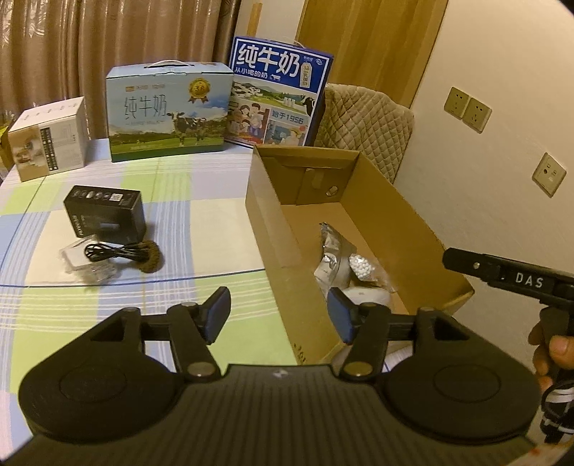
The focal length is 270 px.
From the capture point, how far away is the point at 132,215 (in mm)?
342

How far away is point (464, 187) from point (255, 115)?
67.4 centimetres

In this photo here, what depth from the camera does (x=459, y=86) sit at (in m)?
0.637

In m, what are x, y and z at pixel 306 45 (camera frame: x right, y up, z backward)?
(0.070, 0.485, -0.593)

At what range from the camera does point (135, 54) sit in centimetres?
105.4

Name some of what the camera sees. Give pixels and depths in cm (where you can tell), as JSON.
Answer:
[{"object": "coiled black cable", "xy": [115, 251]}, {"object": "clear packet", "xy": [83, 262]}, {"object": "checked tablecloth", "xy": [201, 229], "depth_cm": 44.1}, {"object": "black box", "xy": [106, 213], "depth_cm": 33.2}]

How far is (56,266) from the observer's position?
310 millimetres

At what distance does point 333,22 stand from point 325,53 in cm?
18.9

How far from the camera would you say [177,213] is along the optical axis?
18.00 inches

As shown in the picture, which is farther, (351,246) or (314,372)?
(351,246)

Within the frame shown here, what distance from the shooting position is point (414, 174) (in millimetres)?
899

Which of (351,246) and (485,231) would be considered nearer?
(351,246)

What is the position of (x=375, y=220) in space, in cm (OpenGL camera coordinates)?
(17.5, 1.4, -47.1)

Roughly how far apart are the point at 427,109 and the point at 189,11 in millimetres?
1212

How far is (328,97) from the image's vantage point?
66.6cm

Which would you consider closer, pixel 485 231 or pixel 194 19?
pixel 485 231

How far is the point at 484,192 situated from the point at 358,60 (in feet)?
1.819

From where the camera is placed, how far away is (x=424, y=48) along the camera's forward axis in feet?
2.212
